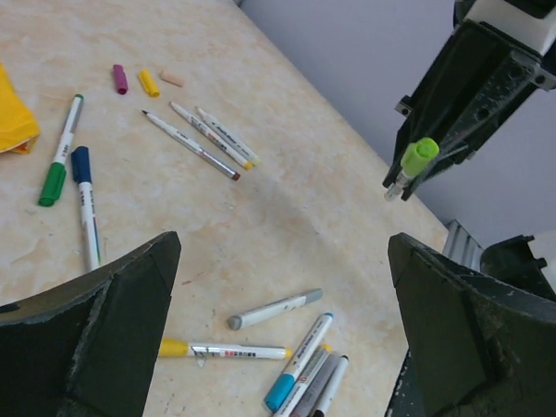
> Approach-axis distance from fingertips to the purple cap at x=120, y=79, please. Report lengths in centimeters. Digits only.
29.2
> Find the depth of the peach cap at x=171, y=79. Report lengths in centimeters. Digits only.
48.7
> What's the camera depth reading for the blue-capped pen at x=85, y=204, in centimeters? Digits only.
29.8
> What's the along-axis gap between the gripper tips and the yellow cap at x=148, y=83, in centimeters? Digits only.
31.1
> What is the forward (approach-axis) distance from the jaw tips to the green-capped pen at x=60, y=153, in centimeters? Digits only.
14.6
